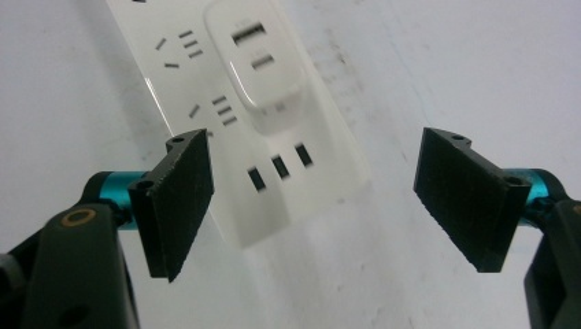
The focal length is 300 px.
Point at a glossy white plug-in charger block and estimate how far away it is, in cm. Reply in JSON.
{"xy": [233, 78], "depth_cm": 16.1}
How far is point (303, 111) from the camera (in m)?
0.162
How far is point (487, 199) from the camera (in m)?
0.075
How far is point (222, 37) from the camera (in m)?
0.164
